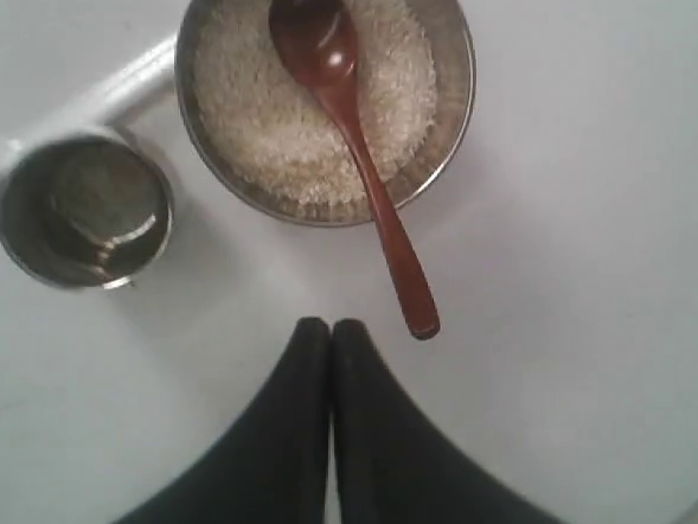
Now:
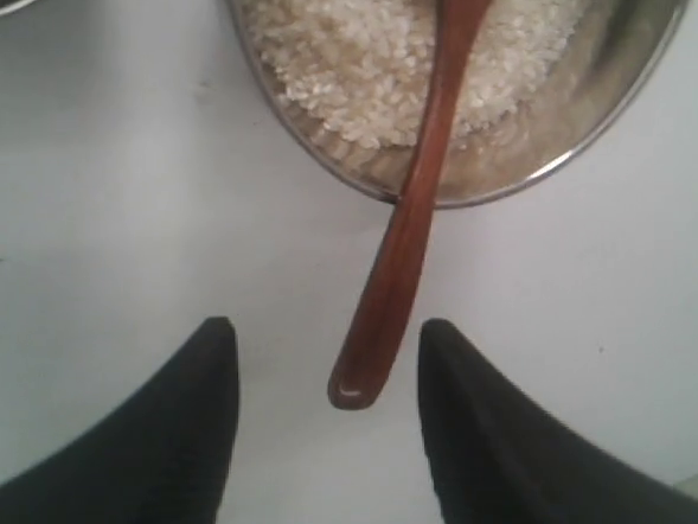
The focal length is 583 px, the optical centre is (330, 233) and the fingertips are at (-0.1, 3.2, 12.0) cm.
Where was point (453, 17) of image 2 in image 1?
[340, 120]
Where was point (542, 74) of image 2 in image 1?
[432, 95]
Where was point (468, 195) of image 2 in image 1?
[427, 180]
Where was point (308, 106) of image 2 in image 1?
[315, 200]
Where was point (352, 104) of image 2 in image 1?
[335, 186]
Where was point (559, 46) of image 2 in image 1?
[431, 75]
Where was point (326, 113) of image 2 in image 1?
[326, 198]
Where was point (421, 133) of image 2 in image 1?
[363, 179]
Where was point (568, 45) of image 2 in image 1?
[436, 71]
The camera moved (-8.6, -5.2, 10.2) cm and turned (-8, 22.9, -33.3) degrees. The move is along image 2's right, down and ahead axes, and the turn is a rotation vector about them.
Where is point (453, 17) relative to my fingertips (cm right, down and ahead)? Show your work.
Match in image 1: (340, 120)
Lens distortion: small
With the camera's turn undone = (340, 120) rotated by (8, -22.9, 33.3) degrees = (199, -15)
Shift in x = 199 − 453 = -254 px
Pixels from centre = 199 − 330 = -131 px
Depth = (focal length × move right − pixels from centre × move ahead) / shift = (583 × (-8.6) − (-131) × 10.2) / (-254) = (-5013.8 − (-1336.2)) / (-254) = -3677.6 / (-254) = 14.5 cm
Right of the camera = (x − centre x) × depth / focal length = (453 − 330) × 14.5 / 583 = 3.1 cm
Down from the camera = (y − centre y) × depth / focal length = (17 − 233) × 14.5 / 583 = -5.4 cm
Offset = (right, down, depth) − fingertips = (3.1, -5.4, 14.5) − (-0.1, 3.2, 12.0) = (3.2, -8.6, 2.5) cm
Would closing now pinch that exact spot? no
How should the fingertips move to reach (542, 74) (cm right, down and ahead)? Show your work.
Match in image 1: (432, 95)
Lens distortion: small
With the camera's turn undone = (432, 95) rotated by (8, -22.9, 33.3) degrees = (293, 27)
Shift in x = 293 − 542 = -249 px
Pixels from centre = 293 − 330 = -37 px
Depth = (focal length × move right − pixels from centre × move ahead) / shift = (583 × (-8.6) − (-37) × 10.2) / (-249) = (-5013.8 − (-377.4)) / (-249) = -4636.4 / (-249) = 18.6 cm
Right of the camera = (x − centre x) × depth / focal length = (542 − 330) × 18.6 / 583 = 6.8 cm
Down from the camera = (y − centre y) × depth / focal length = (74 − 233) × 18.6 / 583 = -5.1 cm
Offset = (right, down, depth) − fingertips = (6.8, -5.1, 18.6) − (-0.1, 3.2, 12.0) = (6.9, -8.3, 6.6) cm
Would closing now pinch that exact spot? no
